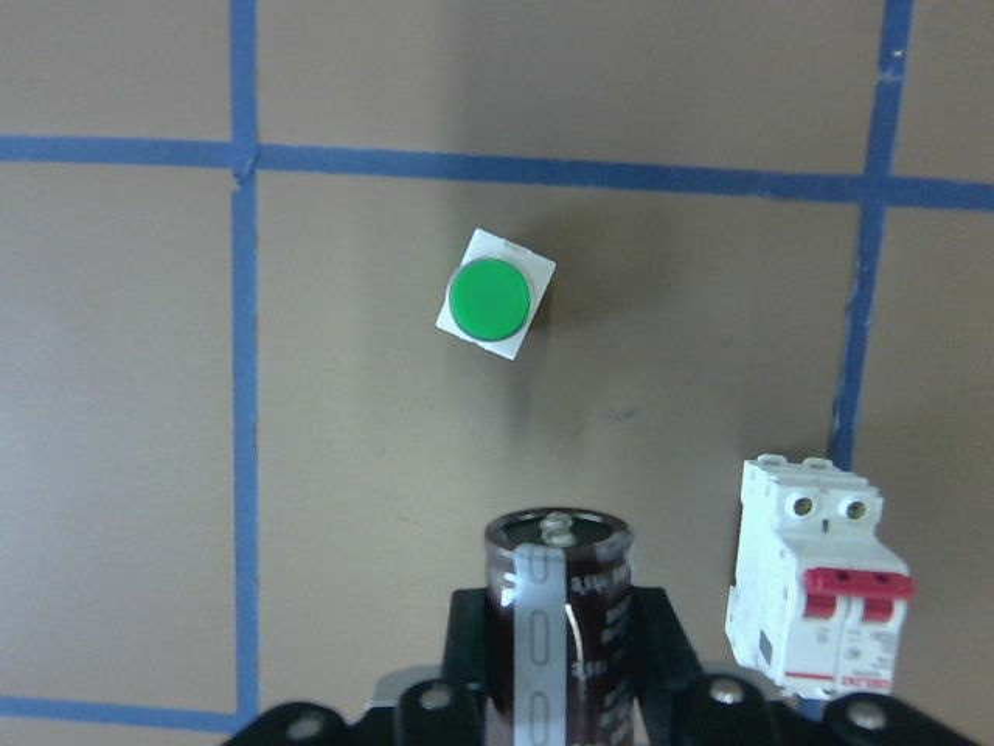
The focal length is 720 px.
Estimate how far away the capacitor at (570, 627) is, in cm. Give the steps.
Physical span: about 2.5 cm
Endpoints: (496, 627), (628, 627)
Span in pixels = 628 - 496 = 132 px
Depth = focal length * physical span / span in pixels = 720 * 2.5 / 132 = 13.6 cm
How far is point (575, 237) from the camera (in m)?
0.275
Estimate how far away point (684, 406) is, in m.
0.282
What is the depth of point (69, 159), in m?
0.279
